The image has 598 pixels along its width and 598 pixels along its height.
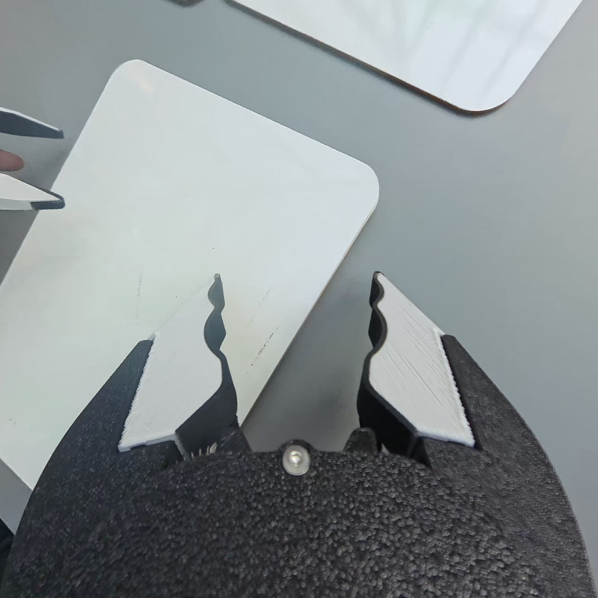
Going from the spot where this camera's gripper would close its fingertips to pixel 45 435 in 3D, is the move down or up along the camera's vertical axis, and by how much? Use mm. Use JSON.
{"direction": "down", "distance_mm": 120}

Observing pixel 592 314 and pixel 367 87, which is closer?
pixel 592 314

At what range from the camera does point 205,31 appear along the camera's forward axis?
19.2cm

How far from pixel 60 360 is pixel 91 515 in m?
0.208

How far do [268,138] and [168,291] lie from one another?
0.128m

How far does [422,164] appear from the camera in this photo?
0.158 metres

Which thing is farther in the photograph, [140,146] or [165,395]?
[140,146]

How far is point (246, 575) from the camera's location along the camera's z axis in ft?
0.125

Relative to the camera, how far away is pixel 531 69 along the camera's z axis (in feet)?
0.480

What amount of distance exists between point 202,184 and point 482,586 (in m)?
0.213

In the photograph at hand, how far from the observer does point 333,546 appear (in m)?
0.041

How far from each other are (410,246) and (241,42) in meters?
0.196

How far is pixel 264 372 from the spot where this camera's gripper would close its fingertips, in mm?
67

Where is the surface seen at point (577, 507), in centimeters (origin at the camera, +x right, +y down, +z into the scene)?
(14.9, 11.1, 13.4)

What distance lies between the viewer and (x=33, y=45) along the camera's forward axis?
22.5cm

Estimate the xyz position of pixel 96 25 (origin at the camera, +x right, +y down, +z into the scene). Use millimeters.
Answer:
(-171, -231, 212)

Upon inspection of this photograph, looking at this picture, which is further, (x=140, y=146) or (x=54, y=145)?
(x=54, y=145)

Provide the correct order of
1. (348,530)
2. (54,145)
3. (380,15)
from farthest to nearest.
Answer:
(54,145), (380,15), (348,530)

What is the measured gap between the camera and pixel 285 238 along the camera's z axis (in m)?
0.166

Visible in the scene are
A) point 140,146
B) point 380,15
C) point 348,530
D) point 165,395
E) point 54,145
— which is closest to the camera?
point 348,530

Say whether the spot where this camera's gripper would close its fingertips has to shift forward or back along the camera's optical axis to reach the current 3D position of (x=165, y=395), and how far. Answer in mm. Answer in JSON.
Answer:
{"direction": "back", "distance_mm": 84}

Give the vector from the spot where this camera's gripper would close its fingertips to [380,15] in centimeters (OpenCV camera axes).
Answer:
(5.4, -17.2, 1.2)

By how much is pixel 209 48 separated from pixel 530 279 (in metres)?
0.272

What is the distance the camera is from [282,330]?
16.3 centimetres

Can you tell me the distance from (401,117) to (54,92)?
0.289 meters

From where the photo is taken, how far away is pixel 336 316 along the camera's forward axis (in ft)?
0.534

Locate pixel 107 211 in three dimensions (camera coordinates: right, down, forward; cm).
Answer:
(-14.8, -6.8, 19.4)
